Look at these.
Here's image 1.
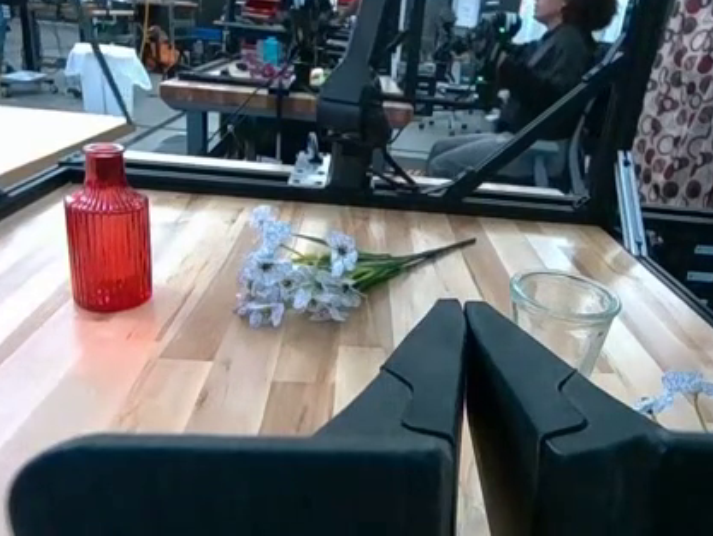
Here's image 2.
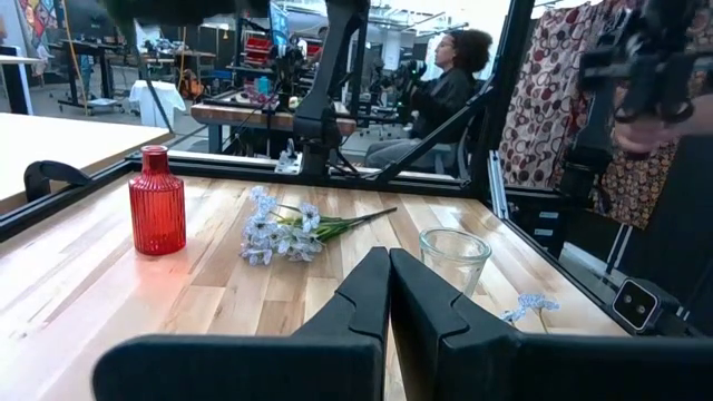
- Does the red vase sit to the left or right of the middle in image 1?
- left
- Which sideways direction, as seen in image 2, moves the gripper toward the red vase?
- left
